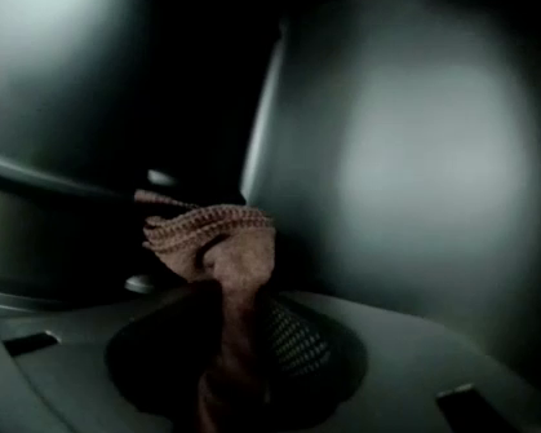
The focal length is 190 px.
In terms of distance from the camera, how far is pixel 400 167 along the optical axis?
4.05 inches

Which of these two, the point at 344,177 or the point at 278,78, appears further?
the point at 278,78

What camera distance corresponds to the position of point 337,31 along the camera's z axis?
0.411ft

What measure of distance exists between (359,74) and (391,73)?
0.024 meters

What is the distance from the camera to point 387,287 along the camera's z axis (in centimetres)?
10.2

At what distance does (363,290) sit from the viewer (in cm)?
11.0

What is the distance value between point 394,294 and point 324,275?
4.2cm

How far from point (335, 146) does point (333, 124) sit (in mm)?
17

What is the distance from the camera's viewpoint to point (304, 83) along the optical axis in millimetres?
143

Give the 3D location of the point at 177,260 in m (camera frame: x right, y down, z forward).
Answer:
(-0.052, 0.026, 0.102)

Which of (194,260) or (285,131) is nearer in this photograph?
(194,260)

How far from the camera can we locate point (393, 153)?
0.105 meters

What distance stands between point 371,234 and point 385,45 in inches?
5.39

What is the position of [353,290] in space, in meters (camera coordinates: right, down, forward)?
(0.049, 0.044, 0.113)

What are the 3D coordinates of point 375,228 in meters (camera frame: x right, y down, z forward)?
(0.061, 0.008, 0.110)

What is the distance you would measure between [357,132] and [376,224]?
6.0cm

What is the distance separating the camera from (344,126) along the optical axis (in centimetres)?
12.3

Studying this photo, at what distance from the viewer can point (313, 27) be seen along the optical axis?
5.46 inches

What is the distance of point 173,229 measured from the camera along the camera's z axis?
0.098 metres

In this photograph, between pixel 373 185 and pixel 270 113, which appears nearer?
pixel 373 185

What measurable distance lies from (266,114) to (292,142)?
0.038m
